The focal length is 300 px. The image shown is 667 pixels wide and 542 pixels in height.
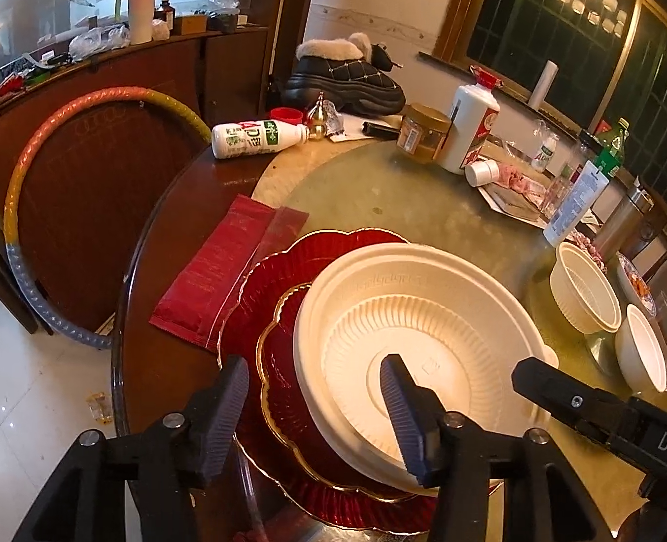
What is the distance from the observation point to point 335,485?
0.409 feet

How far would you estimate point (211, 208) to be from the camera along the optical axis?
0.330 meters

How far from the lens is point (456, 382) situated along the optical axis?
0.549 ft

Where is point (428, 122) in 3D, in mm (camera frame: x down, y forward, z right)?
(-223, 405, 145)

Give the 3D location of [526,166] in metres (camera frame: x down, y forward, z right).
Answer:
(-0.313, 0.738, 0.579)

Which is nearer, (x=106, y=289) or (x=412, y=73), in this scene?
(x=106, y=289)

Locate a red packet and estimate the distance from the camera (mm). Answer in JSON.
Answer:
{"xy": [215, 274], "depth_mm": 252}

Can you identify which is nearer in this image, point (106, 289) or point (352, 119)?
point (352, 119)

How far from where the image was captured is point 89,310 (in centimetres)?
86.3

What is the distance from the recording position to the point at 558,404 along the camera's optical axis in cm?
9.9

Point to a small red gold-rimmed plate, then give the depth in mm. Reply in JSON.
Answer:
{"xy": [282, 378], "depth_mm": 162}

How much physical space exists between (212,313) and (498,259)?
37.2cm

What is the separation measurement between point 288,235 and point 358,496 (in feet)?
0.781

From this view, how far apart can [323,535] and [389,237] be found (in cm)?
21.7

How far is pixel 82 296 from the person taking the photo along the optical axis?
817 millimetres

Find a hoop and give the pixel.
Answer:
[33, 205]

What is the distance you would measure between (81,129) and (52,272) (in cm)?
46.4

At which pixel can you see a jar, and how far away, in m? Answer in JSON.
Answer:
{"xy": [422, 131], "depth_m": 0.416}

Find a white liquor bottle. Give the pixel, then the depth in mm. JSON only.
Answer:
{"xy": [469, 126], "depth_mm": 407}

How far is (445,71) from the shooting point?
4.199ft

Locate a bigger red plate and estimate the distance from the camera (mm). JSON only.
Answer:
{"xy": [329, 250], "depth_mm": 216}

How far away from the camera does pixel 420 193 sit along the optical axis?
44.0 centimetres

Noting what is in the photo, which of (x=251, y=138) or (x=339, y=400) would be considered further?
(x=251, y=138)
